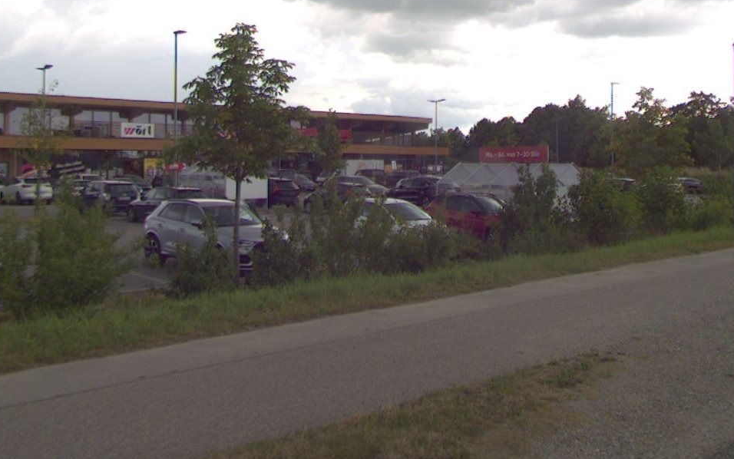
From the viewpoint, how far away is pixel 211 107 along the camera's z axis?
509 inches

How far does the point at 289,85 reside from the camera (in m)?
13.8

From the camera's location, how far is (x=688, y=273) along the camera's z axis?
10659 millimetres

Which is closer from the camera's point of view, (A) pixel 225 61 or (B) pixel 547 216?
(A) pixel 225 61

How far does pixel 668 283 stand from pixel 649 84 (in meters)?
15.3

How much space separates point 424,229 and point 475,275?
10.9 ft

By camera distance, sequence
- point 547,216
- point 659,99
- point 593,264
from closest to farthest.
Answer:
point 593,264 < point 547,216 < point 659,99

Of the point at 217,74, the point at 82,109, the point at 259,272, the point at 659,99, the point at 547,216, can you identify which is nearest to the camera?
the point at 259,272

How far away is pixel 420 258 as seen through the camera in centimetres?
1365

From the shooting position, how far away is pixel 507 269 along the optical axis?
10.9 m

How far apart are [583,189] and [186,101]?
425 inches

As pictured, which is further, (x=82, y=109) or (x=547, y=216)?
(x=82, y=109)

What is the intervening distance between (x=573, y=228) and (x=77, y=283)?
1271 cm

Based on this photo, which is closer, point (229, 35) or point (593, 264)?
point (593, 264)

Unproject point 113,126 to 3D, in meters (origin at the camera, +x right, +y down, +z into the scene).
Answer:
(-24.78, -9.77, 74.15)

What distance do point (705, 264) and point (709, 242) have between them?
276 centimetres

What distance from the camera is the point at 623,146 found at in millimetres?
23142

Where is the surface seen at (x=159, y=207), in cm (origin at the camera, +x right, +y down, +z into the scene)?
(-506, -53, 1866)

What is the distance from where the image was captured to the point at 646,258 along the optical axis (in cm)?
1237

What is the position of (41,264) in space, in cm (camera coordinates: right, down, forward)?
(-453, 45, 1075)

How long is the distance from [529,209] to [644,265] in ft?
20.5

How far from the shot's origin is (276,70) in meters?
13.5

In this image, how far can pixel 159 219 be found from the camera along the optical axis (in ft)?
60.3
